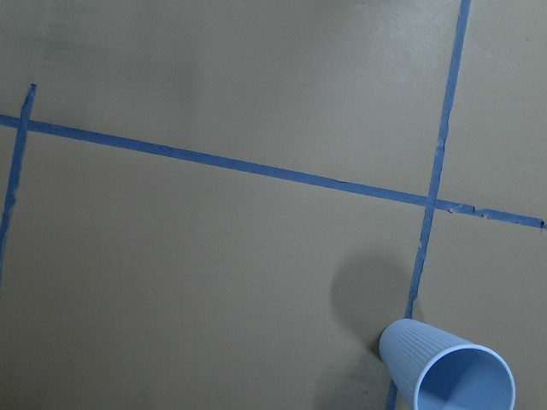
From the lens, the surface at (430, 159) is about 15.9 inches away.
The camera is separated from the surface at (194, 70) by 14.9 inches.
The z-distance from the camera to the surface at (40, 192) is 14.5 inches.
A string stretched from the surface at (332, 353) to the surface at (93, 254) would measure 9.9 inches.
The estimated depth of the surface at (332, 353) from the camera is 15.7 inches.
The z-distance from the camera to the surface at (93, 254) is 14.7 inches.
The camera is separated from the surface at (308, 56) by 15.3 inches.
